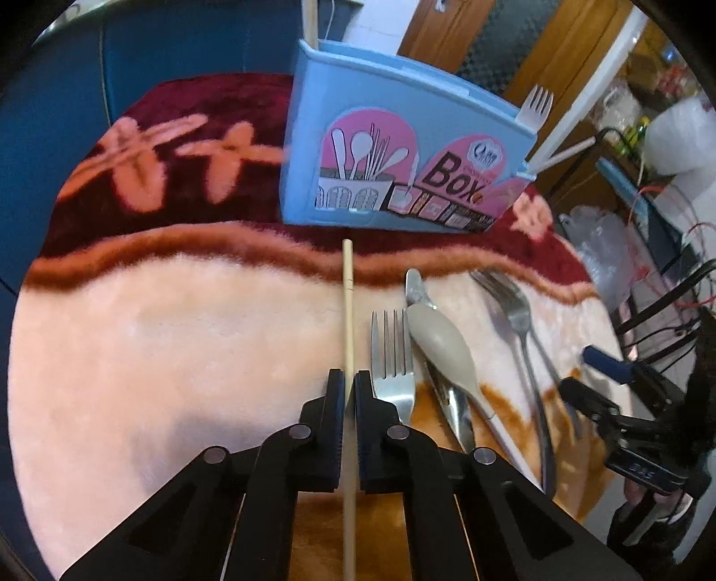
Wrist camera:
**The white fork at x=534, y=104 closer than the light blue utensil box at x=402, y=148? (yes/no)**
No.

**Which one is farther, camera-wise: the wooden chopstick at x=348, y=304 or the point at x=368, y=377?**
The wooden chopstick at x=348, y=304.

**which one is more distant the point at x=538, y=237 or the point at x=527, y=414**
The point at x=538, y=237.

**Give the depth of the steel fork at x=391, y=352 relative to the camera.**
0.135 meters.

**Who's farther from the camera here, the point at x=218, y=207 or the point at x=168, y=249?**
The point at x=218, y=207.

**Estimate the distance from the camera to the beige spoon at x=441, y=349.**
0.139 meters.

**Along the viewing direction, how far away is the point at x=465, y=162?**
0.141 meters.

